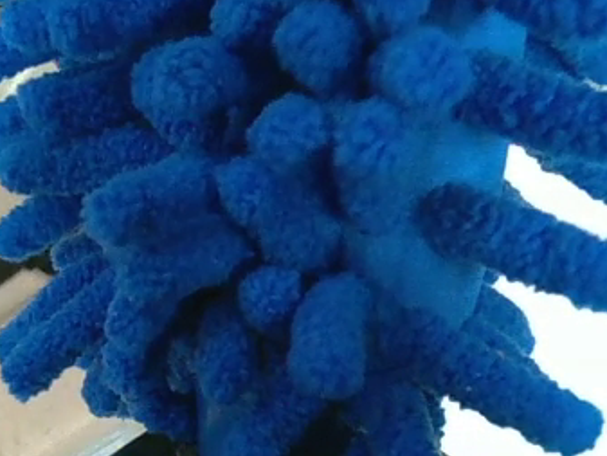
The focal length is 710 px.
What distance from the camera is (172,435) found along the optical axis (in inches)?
3.94

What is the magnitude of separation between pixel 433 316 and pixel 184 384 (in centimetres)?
3.4

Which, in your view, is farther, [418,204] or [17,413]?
[17,413]

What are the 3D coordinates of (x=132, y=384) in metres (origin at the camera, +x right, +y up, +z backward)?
(-0.022, -0.020, -0.090)

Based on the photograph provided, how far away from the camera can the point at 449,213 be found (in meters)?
0.079

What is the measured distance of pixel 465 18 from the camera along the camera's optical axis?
8.0 centimetres

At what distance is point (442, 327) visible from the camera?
0.081 meters

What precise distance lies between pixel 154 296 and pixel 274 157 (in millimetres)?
21

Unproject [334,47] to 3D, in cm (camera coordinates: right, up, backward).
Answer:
(0.3, 1.9, -7.7)

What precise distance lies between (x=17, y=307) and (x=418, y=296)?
23.2cm

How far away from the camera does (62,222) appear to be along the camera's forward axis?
0.329ft

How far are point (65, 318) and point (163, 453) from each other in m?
0.023

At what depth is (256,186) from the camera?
7.9cm

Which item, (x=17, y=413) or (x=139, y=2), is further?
(x=17, y=413)

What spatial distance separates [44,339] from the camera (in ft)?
0.306

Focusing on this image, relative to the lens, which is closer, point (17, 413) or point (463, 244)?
point (463, 244)

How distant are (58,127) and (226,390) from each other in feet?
0.132

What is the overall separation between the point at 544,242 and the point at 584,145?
0.034 ft

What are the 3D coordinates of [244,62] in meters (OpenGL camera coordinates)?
(-0.007, 0.019, -0.083)

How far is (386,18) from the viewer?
0.075 m

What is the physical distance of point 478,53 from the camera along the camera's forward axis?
0.080 m
